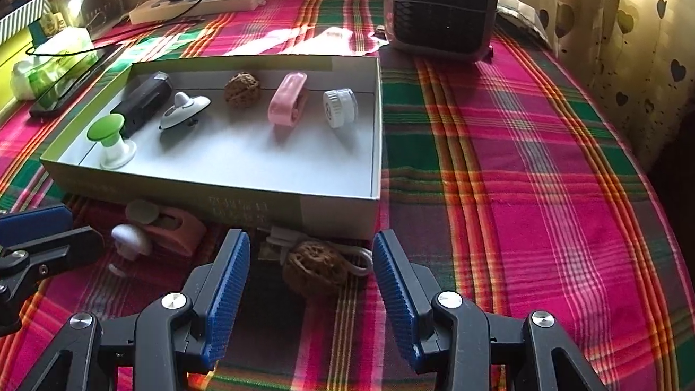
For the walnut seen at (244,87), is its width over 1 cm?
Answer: yes
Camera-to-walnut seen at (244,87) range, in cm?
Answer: 25.1 cm
